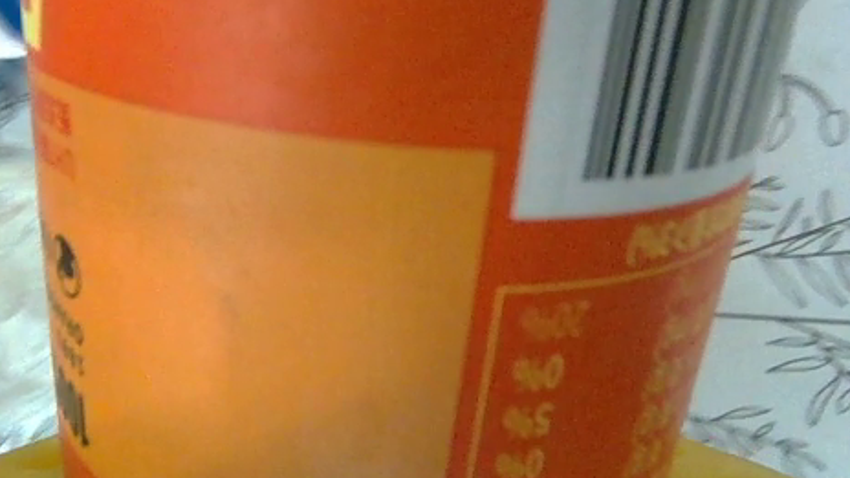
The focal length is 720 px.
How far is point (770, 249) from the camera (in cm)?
11.9
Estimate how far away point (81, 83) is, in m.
0.047
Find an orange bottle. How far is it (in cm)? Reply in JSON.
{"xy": [294, 118], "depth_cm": 4.1}
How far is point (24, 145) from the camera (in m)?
0.189
